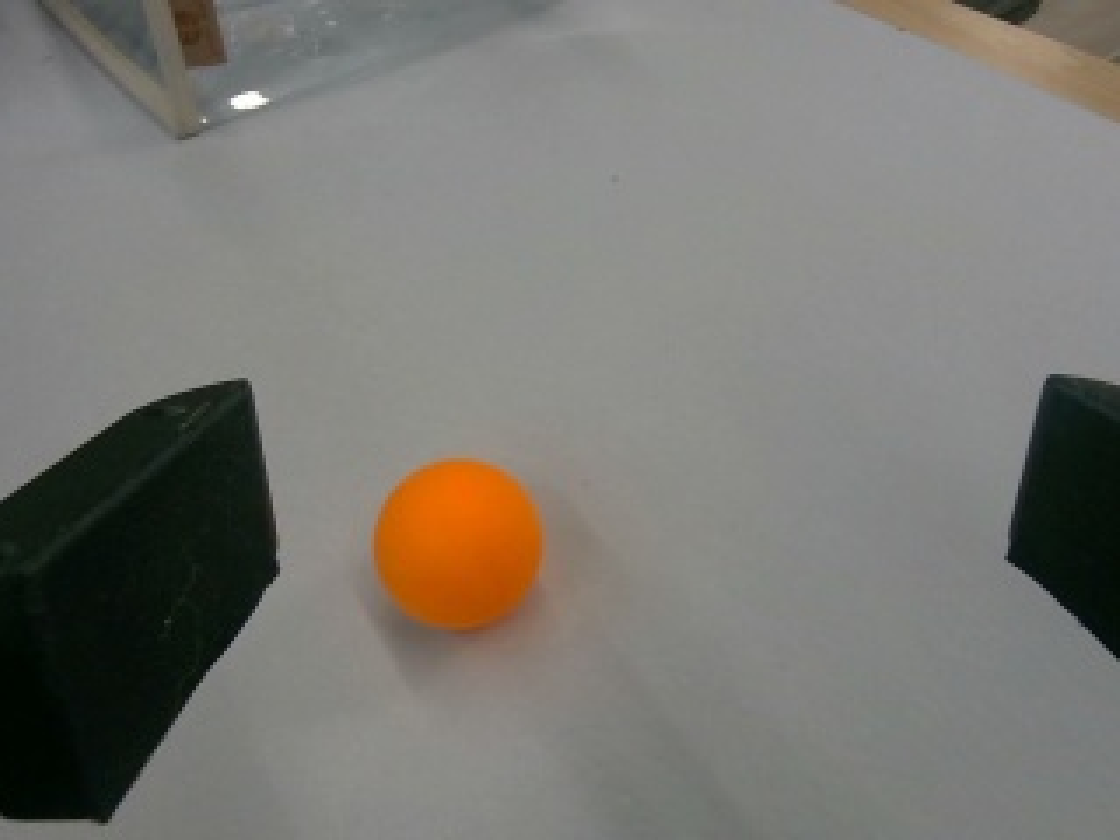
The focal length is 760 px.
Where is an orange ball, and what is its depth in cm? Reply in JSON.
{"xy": [456, 544], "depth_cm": 17.1}
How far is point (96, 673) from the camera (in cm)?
6.1
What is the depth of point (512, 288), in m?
0.271
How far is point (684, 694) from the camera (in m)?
0.178
